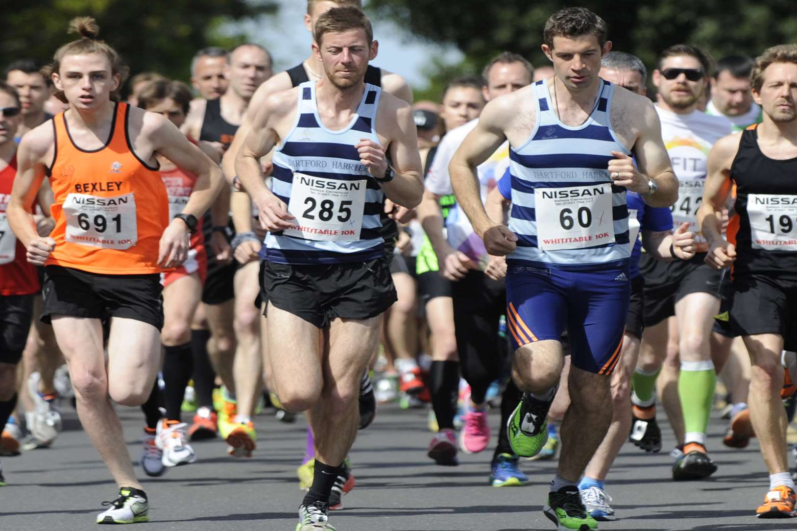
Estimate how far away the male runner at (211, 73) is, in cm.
2587.5
